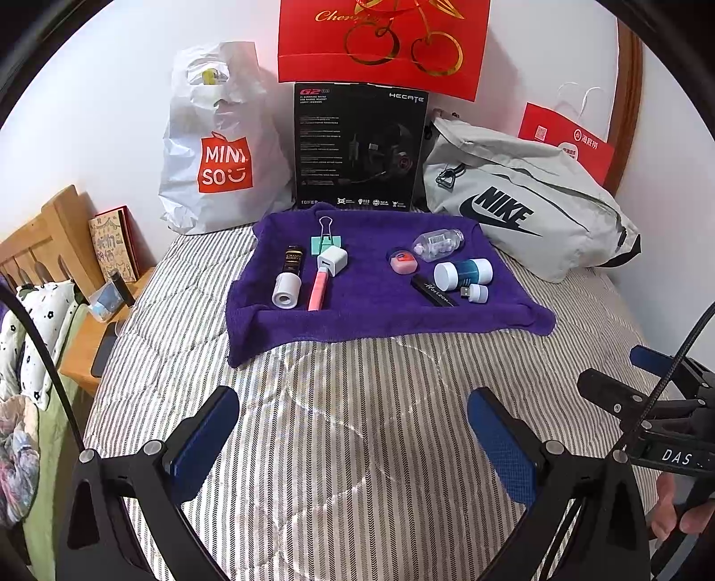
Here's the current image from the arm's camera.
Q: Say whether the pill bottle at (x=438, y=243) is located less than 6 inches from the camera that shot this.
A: no
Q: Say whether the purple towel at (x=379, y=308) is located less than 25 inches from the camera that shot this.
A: yes
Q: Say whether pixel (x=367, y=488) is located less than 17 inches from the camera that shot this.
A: yes
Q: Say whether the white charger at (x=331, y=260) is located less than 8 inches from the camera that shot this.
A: no
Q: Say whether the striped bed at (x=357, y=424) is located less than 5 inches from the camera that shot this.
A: no
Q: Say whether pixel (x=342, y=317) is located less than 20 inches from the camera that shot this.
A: yes
